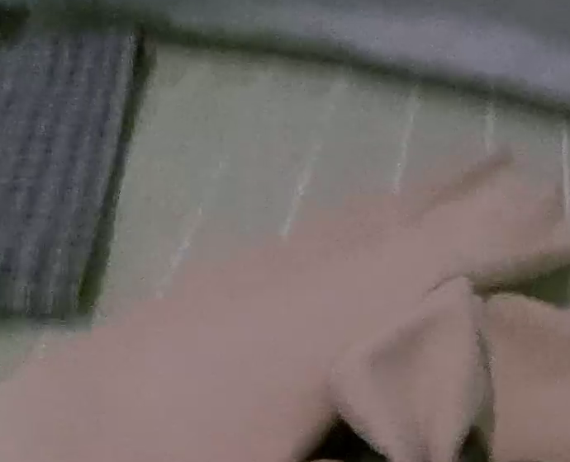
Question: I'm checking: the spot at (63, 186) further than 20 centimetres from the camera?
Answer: yep

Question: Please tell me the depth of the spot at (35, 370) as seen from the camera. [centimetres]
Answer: I'd estimate 21.1 centimetres.

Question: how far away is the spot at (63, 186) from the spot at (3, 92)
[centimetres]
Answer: They're about 9.2 centimetres apart.

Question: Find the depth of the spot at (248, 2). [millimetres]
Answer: It's 301 millimetres away.

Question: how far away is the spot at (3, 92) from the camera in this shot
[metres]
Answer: The depth is 0.302 metres.

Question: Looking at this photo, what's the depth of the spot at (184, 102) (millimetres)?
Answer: Roughly 308 millimetres.

